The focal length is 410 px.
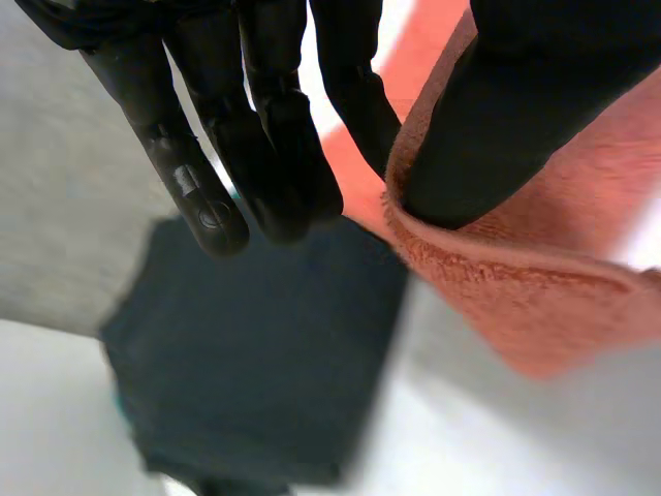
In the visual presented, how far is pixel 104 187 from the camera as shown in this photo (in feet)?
2.10

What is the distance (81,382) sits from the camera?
21.20 inches

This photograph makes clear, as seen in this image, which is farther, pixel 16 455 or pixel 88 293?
pixel 88 293

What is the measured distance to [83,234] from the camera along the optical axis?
0.64 metres

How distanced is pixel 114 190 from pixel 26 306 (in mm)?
224

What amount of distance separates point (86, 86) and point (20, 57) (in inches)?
3.09

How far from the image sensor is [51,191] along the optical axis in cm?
60.3

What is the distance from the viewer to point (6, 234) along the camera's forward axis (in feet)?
1.93

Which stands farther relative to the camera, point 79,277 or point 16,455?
point 79,277

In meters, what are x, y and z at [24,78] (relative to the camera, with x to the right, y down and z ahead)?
(-0.421, -0.238, 0.551)

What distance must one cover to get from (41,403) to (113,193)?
12.75 inches

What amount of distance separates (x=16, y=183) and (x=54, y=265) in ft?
0.43

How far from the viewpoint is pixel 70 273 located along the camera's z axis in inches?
25.48

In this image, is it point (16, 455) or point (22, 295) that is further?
point (22, 295)

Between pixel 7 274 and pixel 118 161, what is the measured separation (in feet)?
0.77

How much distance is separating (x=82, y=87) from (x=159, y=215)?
0.722 ft

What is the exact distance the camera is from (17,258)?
1.978 feet

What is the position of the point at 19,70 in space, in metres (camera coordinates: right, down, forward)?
(-0.424, -0.246, 0.546)

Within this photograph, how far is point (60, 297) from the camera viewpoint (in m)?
0.65

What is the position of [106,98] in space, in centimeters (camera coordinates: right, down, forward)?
(-34.0, -23.2, 60.9)

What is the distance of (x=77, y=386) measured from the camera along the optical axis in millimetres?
530
